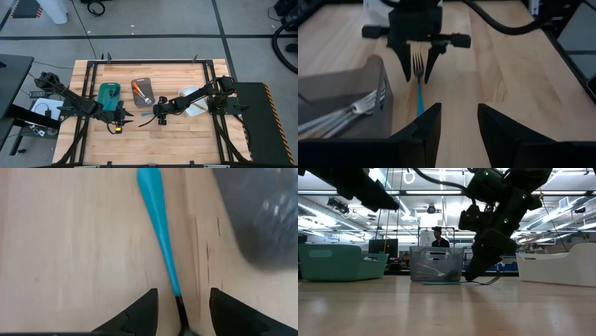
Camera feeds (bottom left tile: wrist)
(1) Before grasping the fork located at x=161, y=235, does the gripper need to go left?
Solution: Yes
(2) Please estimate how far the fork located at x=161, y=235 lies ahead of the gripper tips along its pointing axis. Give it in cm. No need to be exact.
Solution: 3
